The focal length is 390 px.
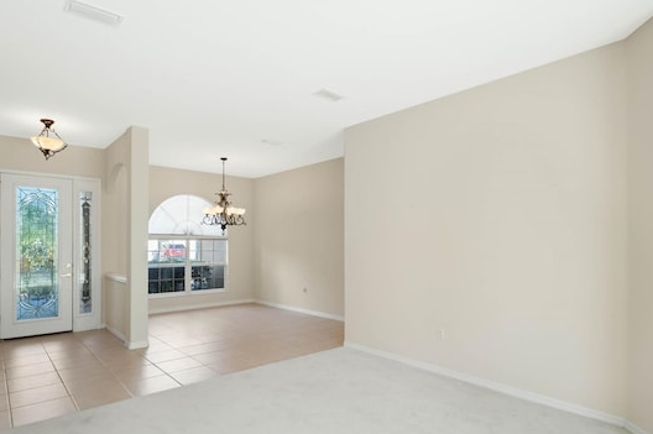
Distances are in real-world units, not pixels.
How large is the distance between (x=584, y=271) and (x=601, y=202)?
1.86 ft

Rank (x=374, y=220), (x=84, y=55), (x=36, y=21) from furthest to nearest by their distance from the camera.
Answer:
(x=374, y=220), (x=84, y=55), (x=36, y=21)

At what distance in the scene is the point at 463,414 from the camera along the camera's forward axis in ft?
10.5

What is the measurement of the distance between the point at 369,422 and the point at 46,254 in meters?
5.44

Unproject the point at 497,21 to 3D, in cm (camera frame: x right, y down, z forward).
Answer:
(120, -137, 287)

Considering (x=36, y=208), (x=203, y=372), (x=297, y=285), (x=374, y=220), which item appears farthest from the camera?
(x=297, y=285)

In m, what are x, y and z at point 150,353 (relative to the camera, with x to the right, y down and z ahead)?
(-2.25, 1.73, 4.89)

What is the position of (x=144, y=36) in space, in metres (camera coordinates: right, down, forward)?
(-1.37, -1.35, 2.93)

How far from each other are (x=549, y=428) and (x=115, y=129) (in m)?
5.84

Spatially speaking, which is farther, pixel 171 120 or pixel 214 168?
pixel 214 168

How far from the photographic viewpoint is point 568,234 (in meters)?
3.36

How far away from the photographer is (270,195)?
8.93 m

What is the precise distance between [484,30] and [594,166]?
4.61ft

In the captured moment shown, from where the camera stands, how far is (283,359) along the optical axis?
470cm

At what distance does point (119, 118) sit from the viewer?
4.84 metres

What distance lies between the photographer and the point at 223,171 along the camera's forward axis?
8413 mm

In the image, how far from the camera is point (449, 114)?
13.8 ft

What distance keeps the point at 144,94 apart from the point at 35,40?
118cm

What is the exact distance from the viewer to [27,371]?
13.6 feet

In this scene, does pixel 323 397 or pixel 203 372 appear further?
pixel 203 372

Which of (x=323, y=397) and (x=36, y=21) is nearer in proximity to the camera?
(x=36, y=21)

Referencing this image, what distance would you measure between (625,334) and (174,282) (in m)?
7.40

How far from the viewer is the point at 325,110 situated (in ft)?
15.3
